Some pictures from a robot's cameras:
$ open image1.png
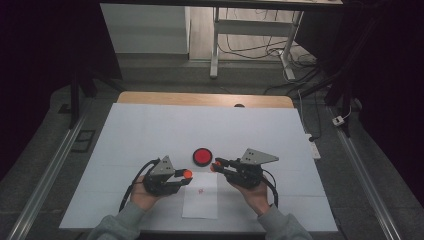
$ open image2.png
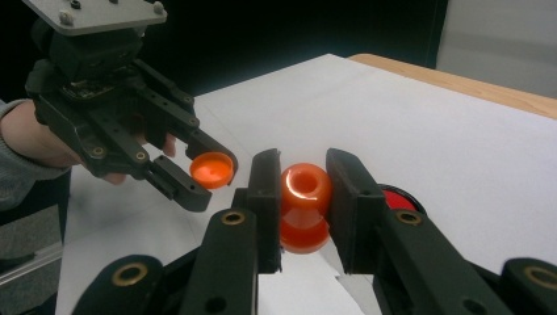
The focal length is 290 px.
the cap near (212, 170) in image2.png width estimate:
26 mm
